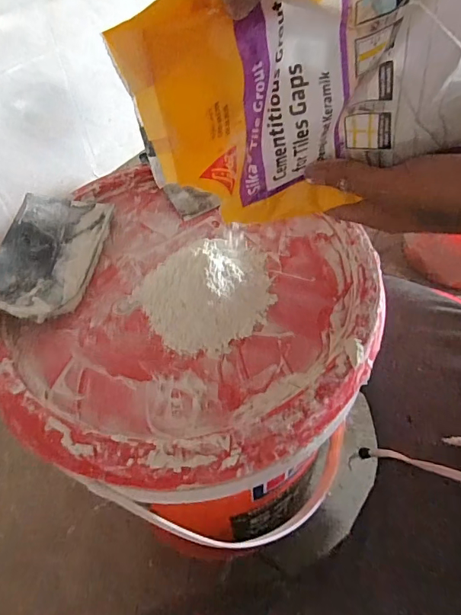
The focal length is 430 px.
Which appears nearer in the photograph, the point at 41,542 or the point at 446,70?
the point at 446,70

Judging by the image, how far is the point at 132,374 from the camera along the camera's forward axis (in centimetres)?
30.1

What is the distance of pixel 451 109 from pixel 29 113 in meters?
0.836

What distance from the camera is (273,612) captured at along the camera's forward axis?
1.289 ft

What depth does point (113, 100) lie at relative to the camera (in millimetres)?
963

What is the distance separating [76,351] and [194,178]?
0.148 m

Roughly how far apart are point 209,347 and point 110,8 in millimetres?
850

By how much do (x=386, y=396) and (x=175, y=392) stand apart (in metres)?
0.296

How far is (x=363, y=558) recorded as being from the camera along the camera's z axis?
415 millimetres

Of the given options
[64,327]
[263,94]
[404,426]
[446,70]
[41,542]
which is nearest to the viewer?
[446,70]

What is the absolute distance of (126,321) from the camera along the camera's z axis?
0.327m

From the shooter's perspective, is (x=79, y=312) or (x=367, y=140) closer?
(x=367, y=140)

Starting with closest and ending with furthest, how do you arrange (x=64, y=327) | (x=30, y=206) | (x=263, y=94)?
(x=263, y=94), (x=64, y=327), (x=30, y=206)

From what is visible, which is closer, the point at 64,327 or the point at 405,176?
the point at 405,176

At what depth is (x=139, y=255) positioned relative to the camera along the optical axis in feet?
1.196

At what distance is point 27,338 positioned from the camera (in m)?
0.322

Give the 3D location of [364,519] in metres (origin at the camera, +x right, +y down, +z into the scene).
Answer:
(0.120, 0.181, 0.435)

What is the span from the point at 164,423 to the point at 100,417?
41 millimetres

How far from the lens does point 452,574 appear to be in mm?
397

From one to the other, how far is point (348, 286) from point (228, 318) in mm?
98

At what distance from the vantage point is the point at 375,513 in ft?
1.429

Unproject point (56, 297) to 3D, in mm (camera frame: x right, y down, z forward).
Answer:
(-133, -13, 327)

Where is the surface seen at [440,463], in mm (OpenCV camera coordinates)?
(193, 134, 434)
